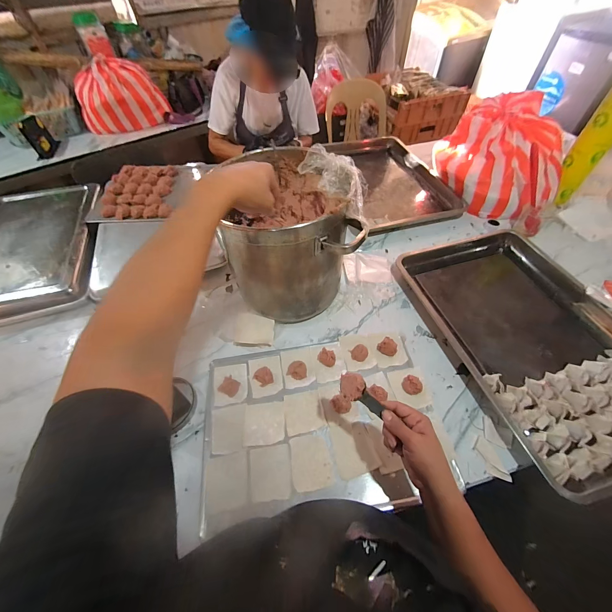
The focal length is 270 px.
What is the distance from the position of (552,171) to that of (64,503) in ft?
4.194

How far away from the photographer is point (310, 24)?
6.783 ft

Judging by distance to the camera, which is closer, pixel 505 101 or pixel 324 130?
pixel 505 101

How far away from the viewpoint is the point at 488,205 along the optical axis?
886mm

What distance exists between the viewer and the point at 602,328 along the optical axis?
0.605 m

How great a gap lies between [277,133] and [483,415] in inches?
47.99

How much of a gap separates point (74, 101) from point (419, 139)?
7.166 ft

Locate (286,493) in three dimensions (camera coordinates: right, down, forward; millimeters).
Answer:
(-34, 331, 476)

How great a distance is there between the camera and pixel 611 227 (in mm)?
822

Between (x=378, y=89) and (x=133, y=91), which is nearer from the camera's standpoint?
(x=133, y=91)

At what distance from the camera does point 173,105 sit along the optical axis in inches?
69.41

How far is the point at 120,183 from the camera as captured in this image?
971 millimetres

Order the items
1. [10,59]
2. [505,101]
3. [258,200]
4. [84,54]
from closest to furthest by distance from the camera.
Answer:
[258,200] < [505,101] < [10,59] < [84,54]

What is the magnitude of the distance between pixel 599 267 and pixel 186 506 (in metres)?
1.164

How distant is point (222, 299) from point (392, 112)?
1.683 m

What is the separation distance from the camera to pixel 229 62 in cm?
96.9

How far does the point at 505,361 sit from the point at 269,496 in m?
0.567

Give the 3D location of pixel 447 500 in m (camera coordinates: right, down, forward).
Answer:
(0.175, 0.240, 0.333)

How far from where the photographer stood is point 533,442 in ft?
1.569

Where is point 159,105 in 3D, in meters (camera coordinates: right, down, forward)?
(-0.840, -1.147, 1.543)

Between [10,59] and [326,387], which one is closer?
[326,387]

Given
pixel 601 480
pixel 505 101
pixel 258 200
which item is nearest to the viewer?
pixel 258 200

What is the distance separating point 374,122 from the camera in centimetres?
178.5
